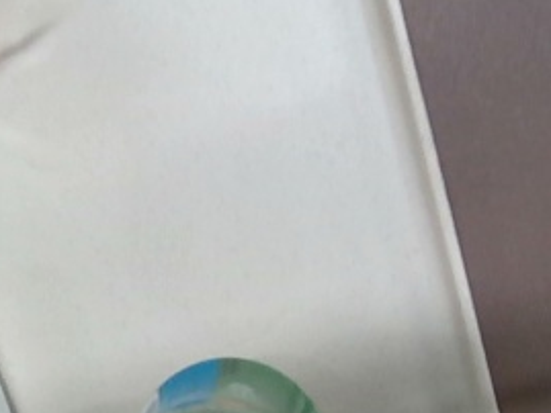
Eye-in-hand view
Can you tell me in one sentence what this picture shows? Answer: A flat off-white surface with a raised edge sits against a brownish-purple background, with part of a rounded, shiny blue and green object at the bottom.
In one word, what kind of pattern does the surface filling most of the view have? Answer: Plain
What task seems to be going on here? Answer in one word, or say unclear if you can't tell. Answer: Unclear
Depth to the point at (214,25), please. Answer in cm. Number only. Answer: 24.2
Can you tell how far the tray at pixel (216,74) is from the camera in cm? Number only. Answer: 24.2
